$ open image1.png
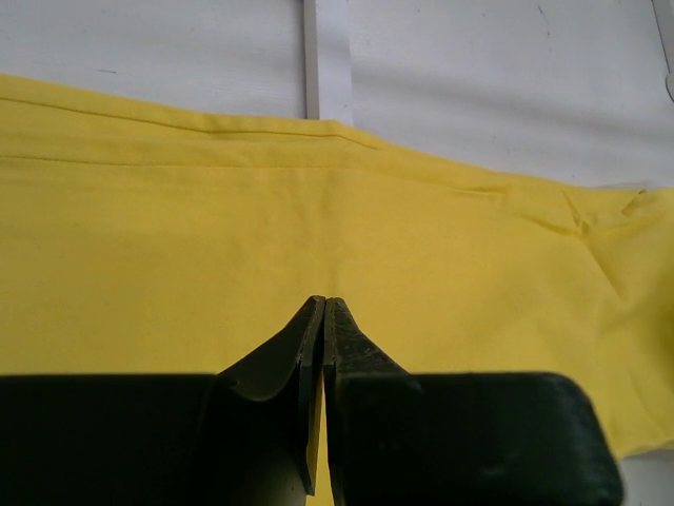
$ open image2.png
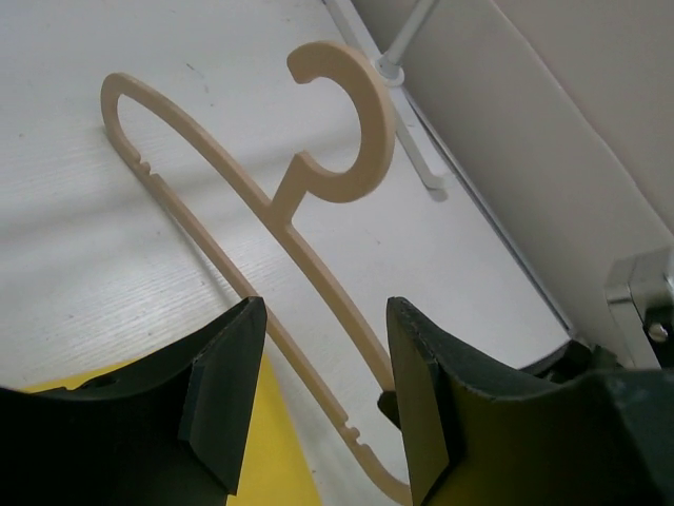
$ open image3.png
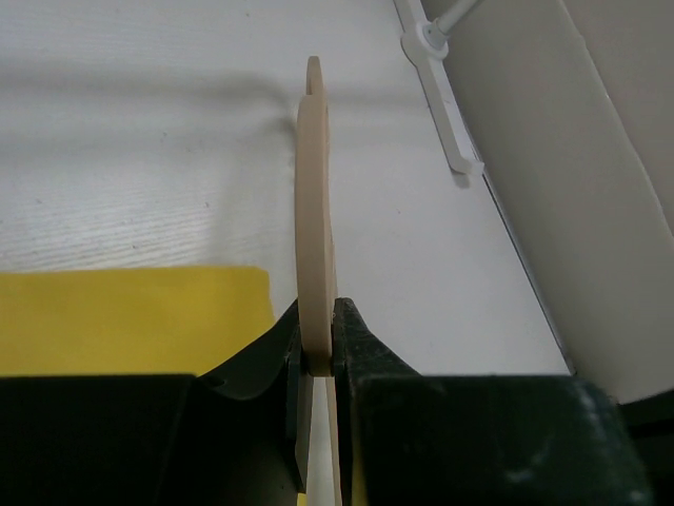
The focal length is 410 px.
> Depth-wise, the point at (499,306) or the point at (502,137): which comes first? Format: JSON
{"result": "point at (499,306)"}
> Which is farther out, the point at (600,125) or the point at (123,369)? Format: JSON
{"result": "point at (600,125)"}
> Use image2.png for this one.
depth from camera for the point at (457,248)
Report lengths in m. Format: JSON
{"result_m": 0.507}
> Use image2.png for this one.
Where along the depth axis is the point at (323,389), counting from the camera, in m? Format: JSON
{"result_m": 0.339}
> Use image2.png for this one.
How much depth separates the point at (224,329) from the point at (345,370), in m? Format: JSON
{"result_m": 0.274}
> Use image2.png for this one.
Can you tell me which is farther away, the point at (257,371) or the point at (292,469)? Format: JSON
{"result": "point at (292,469)"}
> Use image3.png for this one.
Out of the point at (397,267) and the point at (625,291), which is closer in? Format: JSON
{"result": "point at (397,267)"}
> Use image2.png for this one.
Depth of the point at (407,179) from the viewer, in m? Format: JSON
{"result_m": 0.518}
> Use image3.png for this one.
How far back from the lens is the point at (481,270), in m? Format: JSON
{"result_m": 0.466}
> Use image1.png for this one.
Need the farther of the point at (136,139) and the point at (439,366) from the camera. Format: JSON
{"result": "point at (439,366)"}
